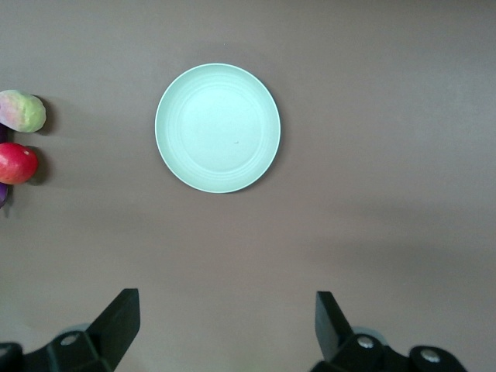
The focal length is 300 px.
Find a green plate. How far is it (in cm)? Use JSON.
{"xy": [218, 129], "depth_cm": 54.9}
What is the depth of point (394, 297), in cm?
57.2
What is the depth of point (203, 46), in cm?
53.0
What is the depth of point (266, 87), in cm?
53.0
